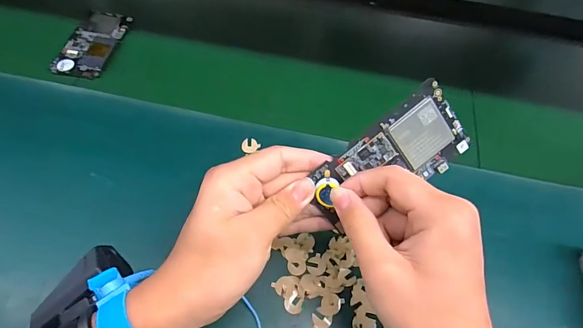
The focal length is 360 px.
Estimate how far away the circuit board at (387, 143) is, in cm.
27.0
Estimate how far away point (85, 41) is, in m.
0.47
